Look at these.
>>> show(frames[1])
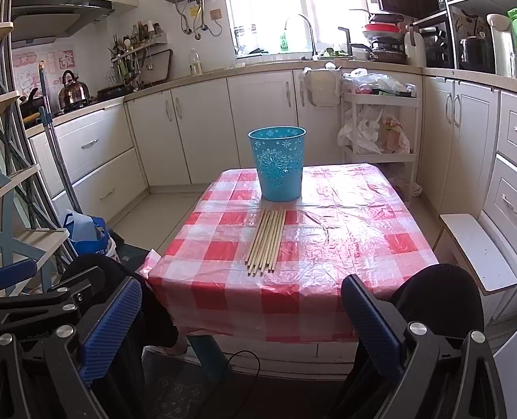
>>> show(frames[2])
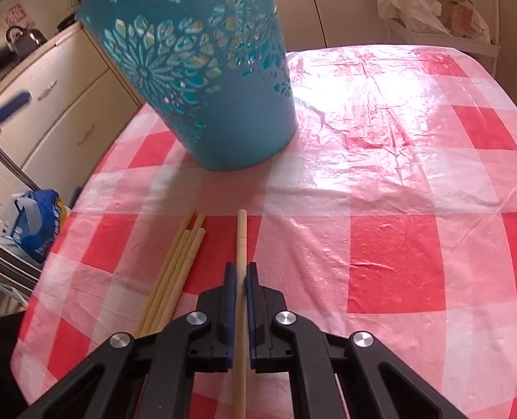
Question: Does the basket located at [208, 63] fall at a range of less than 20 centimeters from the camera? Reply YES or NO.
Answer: YES

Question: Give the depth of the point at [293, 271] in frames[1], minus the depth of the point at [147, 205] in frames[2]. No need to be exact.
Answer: 18 centimeters

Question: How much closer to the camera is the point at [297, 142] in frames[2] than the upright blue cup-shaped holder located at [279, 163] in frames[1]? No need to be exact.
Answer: 35 centimeters

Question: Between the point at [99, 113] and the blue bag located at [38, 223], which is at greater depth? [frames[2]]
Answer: the point at [99, 113]

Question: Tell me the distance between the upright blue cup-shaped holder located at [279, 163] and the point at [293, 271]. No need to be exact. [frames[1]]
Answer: approx. 25 centimeters

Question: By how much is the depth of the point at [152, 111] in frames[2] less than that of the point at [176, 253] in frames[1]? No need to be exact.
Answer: 13 centimeters

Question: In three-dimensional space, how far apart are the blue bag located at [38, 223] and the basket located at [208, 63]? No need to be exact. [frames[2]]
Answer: approx. 68 centimeters

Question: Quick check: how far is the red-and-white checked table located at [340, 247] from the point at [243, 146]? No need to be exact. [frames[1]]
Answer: approx. 116 centimeters

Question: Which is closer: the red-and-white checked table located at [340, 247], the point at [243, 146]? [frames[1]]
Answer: the red-and-white checked table located at [340, 247]

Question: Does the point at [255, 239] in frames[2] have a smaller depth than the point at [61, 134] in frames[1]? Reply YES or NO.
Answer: YES

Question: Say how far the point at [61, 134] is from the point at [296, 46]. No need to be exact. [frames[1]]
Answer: approx. 171 centimeters

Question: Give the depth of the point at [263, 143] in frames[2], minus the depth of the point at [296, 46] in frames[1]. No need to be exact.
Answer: -140 centimeters

